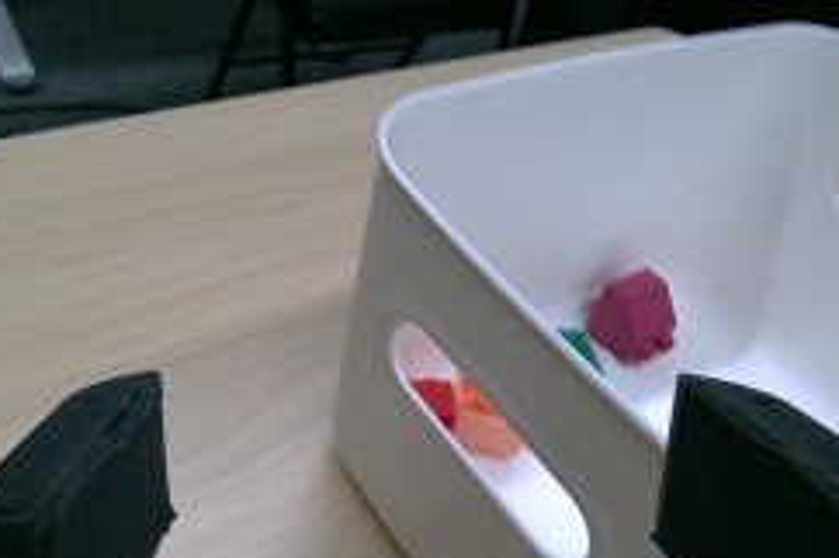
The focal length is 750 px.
Query: Looking at the magenta brick near 632,317, how wide is it?
A) 3.9 centimetres
B) 6.4 centimetres
Result: A
Query: Work out how far the magenta brick near 632,317 is from the camera's viewpoint.
A) 64.4 centimetres
B) 36.2 centimetres
Result: B
